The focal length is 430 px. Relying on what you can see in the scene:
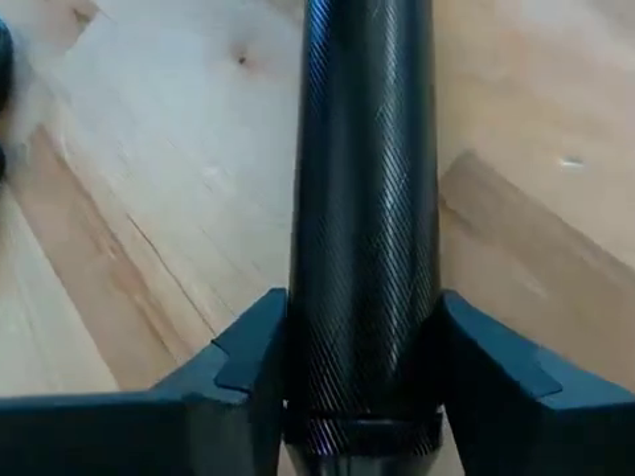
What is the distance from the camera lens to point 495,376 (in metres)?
0.068

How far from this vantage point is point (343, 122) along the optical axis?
0.094 metres

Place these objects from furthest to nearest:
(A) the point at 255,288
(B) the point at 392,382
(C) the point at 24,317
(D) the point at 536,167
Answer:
(C) the point at 24,317 > (A) the point at 255,288 > (D) the point at 536,167 > (B) the point at 392,382

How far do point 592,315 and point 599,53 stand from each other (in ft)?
0.233

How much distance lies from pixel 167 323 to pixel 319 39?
0.104 metres

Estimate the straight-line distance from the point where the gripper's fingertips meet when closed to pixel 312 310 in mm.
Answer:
27

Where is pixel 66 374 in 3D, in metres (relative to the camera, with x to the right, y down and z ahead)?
(-0.093, 0.051, 0.159)

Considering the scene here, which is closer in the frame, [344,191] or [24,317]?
[344,191]

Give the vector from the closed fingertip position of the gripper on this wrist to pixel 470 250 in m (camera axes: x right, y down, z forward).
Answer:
(0.028, -0.015, 0.004)

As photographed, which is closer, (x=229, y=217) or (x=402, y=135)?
(x=402, y=135)

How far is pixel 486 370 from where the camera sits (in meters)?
0.071

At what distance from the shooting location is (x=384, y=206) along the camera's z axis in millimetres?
89

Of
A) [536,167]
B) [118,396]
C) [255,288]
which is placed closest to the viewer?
[118,396]

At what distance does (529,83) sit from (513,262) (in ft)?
0.170

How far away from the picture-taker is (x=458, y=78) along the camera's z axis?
0.128m

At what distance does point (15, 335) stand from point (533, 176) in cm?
20.2

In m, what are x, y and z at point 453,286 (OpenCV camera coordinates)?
(0.036, 0.013, 0.113)

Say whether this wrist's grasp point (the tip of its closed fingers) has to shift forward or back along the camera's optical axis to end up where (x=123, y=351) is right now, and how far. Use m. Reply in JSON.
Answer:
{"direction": "forward", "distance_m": 0.043}

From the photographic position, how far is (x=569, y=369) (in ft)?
0.214

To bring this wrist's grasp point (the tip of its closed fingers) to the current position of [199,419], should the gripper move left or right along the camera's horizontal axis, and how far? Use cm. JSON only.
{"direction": "left", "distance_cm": 2.5}

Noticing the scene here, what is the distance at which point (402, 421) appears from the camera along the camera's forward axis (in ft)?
0.262

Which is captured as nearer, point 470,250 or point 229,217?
point 470,250

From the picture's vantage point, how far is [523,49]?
0.122 m

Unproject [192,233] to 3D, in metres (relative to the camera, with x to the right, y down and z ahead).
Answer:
(-0.045, -0.002, 0.155)

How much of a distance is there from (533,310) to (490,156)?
43 millimetres

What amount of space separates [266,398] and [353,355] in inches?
0.77

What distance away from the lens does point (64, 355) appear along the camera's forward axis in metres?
0.163
